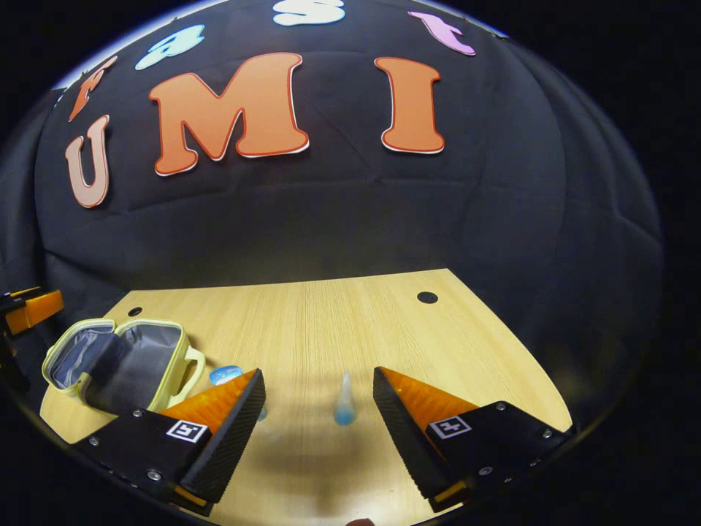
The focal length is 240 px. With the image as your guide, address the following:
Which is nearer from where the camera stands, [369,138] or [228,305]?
[369,138]

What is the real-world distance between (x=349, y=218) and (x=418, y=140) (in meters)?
0.275

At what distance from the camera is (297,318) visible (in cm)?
51.1

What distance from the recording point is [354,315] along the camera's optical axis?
0.521 meters

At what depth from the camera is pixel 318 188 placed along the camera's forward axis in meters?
0.497

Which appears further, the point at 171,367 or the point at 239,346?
the point at 239,346

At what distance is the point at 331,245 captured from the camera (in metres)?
0.595

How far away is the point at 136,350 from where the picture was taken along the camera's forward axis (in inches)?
12.87

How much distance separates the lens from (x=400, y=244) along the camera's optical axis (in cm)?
63.0

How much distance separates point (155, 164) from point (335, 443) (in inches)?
28.25

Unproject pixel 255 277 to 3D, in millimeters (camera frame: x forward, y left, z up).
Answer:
(619, 266, -47)

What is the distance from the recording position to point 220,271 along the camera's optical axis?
584 mm

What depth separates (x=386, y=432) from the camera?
0.259 meters

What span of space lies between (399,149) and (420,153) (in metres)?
0.055

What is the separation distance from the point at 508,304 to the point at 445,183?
1.833 ft

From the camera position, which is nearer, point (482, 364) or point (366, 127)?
point (482, 364)

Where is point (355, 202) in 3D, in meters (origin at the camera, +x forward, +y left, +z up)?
(0.535, -0.016, 0.160)

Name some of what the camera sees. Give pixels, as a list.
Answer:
- slim translucent tube [344, 398]
